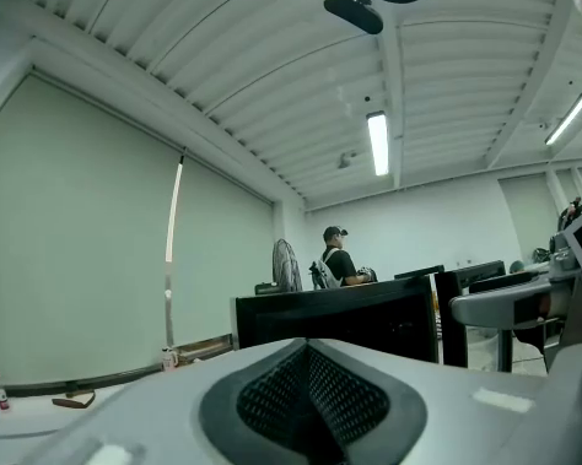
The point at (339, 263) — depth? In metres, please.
1.77m

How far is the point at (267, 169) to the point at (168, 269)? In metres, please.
2.05m

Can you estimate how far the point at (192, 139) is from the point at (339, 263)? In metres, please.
2.02m

